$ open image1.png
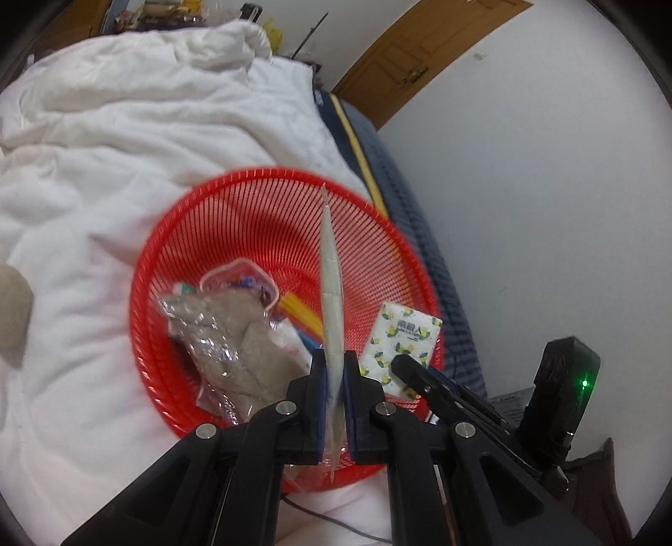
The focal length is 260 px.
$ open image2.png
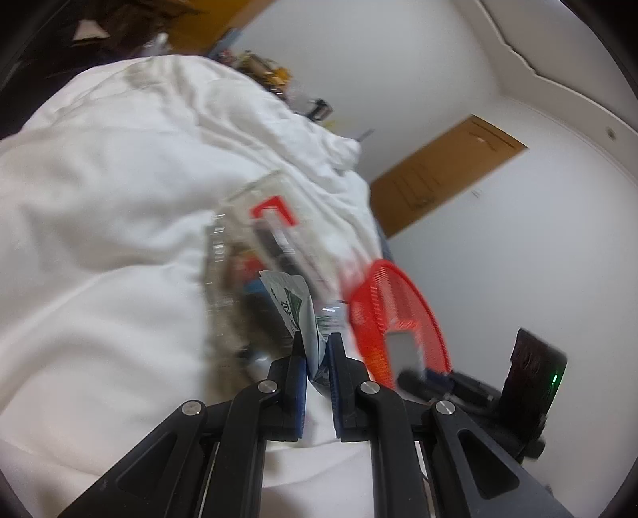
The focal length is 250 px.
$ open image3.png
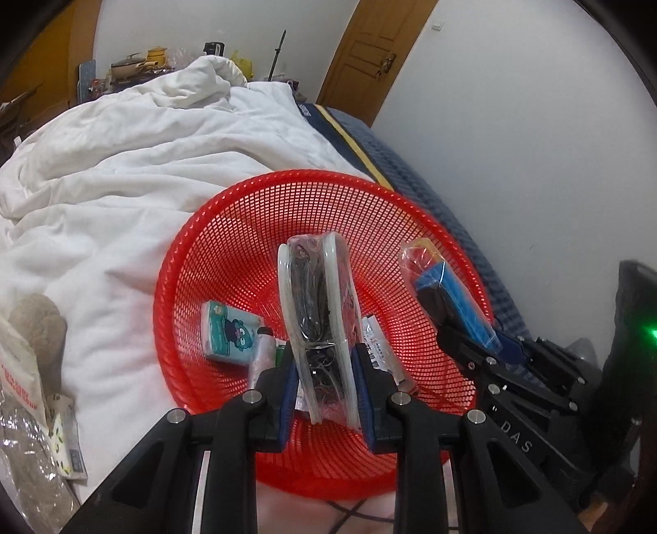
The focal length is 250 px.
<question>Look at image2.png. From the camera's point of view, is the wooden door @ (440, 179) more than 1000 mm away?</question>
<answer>yes</answer>
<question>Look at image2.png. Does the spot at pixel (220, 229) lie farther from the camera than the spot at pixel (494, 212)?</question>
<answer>no</answer>
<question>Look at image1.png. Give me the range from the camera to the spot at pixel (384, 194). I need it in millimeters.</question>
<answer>Somewhere near 838 mm.</answer>
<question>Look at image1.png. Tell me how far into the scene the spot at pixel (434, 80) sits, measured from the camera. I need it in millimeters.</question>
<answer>1206 mm, roughly.</answer>
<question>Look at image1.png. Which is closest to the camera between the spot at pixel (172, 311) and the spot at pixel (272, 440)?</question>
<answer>the spot at pixel (272, 440)</answer>
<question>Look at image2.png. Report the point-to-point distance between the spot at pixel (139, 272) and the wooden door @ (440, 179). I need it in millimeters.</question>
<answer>Roughly 2500 mm in a straight line.</answer>
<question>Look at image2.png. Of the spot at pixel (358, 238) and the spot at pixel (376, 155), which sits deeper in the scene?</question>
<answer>My answer is the spot at pixel (376, 155).</answer>
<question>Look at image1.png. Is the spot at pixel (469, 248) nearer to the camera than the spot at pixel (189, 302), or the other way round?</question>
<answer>Looks like the spot at pixel (189, 302).</answer>
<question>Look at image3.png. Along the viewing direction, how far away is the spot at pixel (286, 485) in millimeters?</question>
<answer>It's about 120 mm away.</answer>
